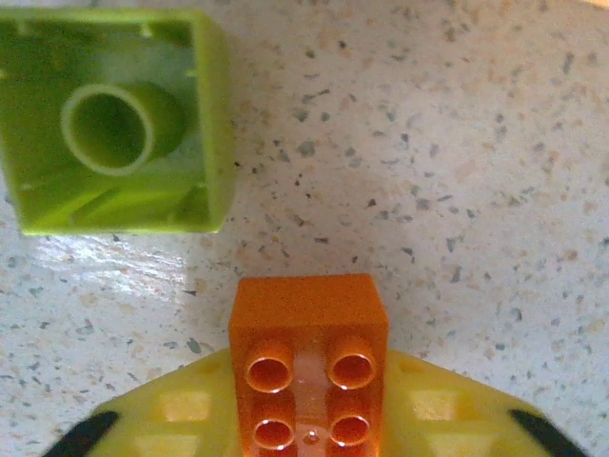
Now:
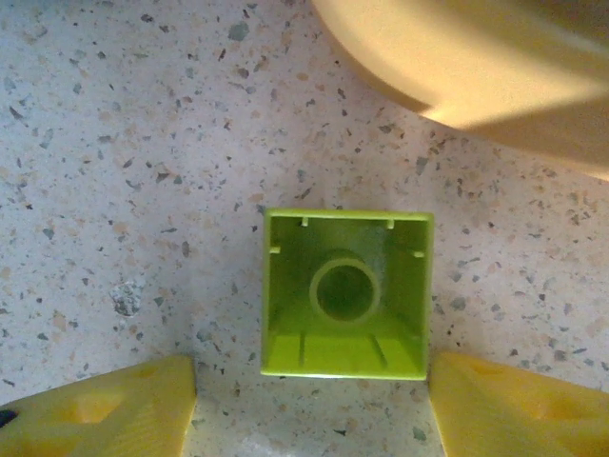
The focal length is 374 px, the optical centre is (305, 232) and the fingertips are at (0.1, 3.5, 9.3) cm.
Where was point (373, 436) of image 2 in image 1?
[225, 294]
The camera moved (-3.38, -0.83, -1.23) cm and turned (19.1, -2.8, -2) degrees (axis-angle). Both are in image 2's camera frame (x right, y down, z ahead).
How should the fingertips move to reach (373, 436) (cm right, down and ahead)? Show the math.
In image 1: (225, 294)
Lens distortion: small
Without the rotation = (225, 294) rotated by (-19.1, 2.8, 2) degrees = (231, 431)
Parallax in x = 231 - 373 = -142 px
Pixels from centre = 231 - 305 = -74 px
Depth = (focal length × move right - pixels from centre × move ahead) / parallax = (374 × (-3.38) - (-74) × (-1.23)) / (-142) = (-1264.12 - 91.02) / (-142) = -1355.14 / (-142) = 9.5 cm
Right of the camera = (x - centre x) × depth / focal length = (373 - 305) × 9.5 / 374 = 1.7 cm
Down from the camera = (y - centre y) × depth / focal length = (436 - 232) × 9.5 / 374 = 5.2 cm
Offset = (right, down, depth) - fingertips = (1.7, 5.2, 9.5) - (0.1, 3.5, 9.3) = (1.6, 1.7, 0.2) cm
Between the fingers? maybe
